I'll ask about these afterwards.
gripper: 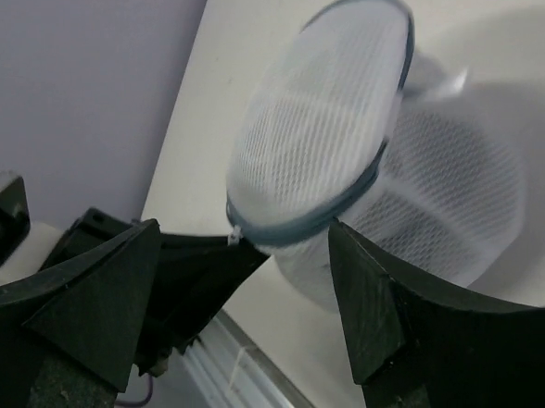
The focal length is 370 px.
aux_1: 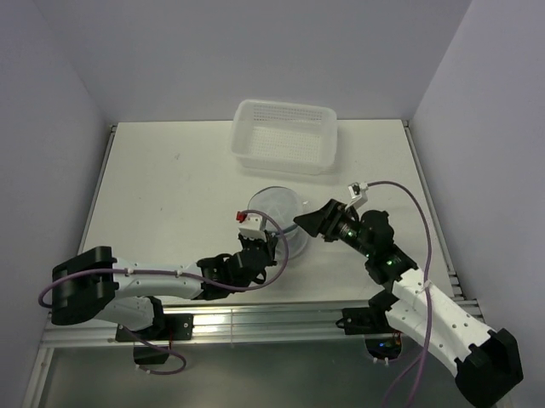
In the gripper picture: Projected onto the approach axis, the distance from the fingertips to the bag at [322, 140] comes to 39 mm.
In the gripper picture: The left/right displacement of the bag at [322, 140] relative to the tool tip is 35 mm right.
